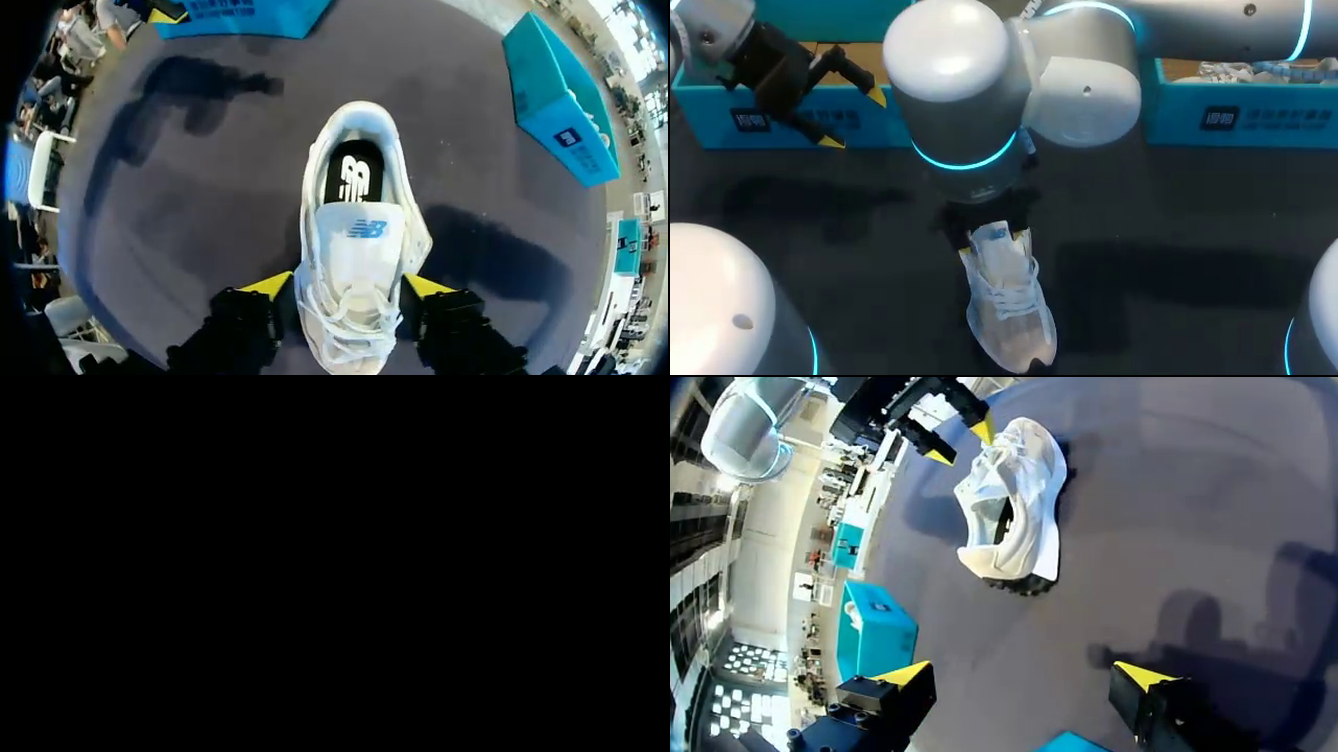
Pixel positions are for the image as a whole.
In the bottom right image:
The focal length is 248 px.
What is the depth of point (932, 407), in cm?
289.6
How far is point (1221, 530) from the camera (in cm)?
19.5
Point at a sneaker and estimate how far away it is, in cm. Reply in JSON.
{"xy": [1015, 511], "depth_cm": 27.9}
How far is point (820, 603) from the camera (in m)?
5.649
